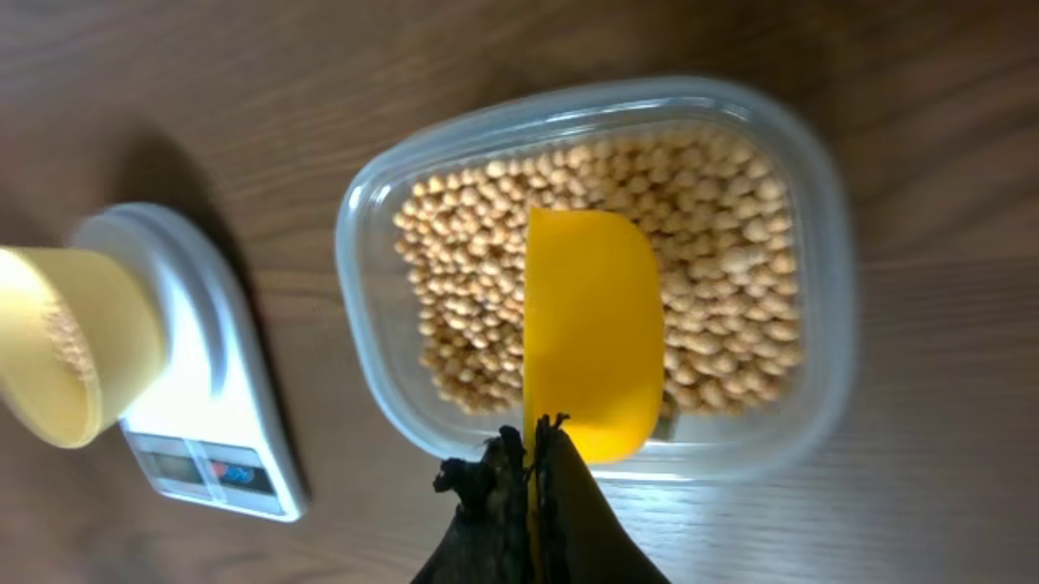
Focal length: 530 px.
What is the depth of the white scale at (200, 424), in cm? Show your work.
Real size ≈ 21.7 cm
Opposite edges: (135, 203), (227, 508)
Size in the image = √((227 - 135)² + (508 - 203)²) = 319 px
Depth = focal length · real size / size in the image = 530 · 21.7 / 319 = 36.1 cm
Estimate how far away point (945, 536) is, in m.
0.199
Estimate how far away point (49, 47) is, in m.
0.347
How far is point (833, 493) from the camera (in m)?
0.212
